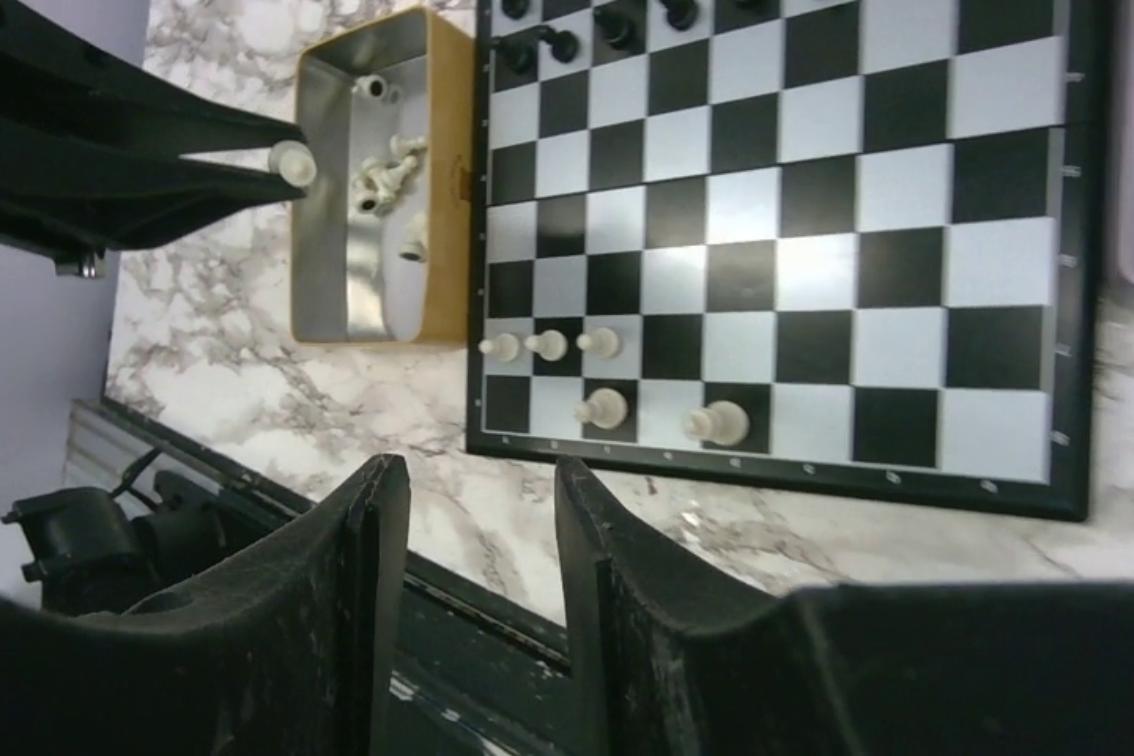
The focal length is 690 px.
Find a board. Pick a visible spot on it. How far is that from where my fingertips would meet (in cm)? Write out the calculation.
Where the fingertips would meet: pixel (479, 469), depth ≈ 14.9 cm
Board: pixel (789, 188), depth ≈ 29.3 cm
Ahead = object depth - fingertip depth = 29.3 - 14.9 = 14.4 cm
Right of the fingertips ≈ 12.8 cm
Down from the fingertips ≈ -10.2 cm
Straight-line distance = √(ahead² + right² + down²) = √(14.4² + 12.8² + (-10.2)²) = 21.8 cm
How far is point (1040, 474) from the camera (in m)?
0.244
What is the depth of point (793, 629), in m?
0.033
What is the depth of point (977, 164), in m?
0.254
